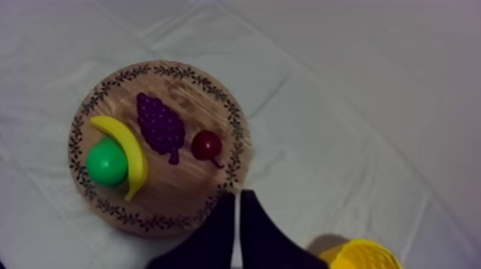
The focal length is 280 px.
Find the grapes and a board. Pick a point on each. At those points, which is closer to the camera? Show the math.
Grapes: pixel (161, 124), depth ~ 41.0 cm
Board: pixel (215, 107), depth ~ 48.2 cm
Compare the depths: 41.0 < 48.2
Closer to the camera: grapes
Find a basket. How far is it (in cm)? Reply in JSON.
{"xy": [361, 255], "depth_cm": 41.1}
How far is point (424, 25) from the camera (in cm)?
40.3
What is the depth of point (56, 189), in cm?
36.2
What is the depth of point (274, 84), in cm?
53.3
